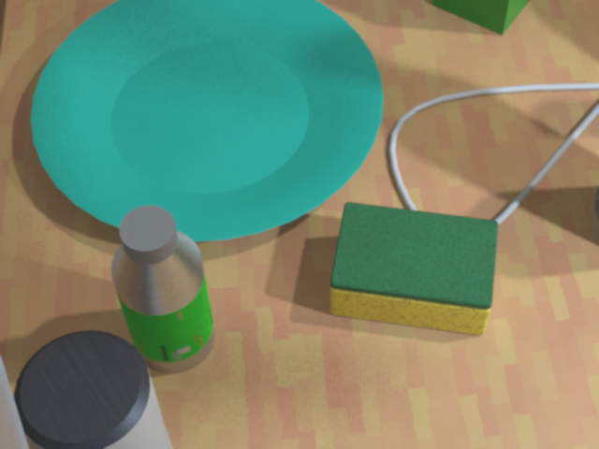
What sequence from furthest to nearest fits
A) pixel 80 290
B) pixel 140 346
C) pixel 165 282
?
pixel 80 290, pixel 140 346, pixel 165 282

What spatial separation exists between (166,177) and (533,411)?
29.3 cm

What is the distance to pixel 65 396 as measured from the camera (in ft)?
1.619

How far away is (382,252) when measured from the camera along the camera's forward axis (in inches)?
25.09

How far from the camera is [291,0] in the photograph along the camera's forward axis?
79.4 centimetres

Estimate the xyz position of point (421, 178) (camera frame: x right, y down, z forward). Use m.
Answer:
(0.085, -0.032, 0.718)

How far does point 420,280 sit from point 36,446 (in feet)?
0.823

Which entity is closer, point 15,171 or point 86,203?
point 86,203

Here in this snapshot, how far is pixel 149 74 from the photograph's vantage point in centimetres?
77.5

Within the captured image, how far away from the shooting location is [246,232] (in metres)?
0.667

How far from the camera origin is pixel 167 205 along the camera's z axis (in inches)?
27.45

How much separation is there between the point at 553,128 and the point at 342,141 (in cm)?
15.5

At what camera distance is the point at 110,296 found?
668 mm

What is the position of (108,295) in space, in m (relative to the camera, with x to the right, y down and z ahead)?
(-0.124, 0.046, 0.669)

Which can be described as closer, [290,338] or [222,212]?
[290,338]

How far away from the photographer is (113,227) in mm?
699

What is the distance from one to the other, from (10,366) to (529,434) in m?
0.319
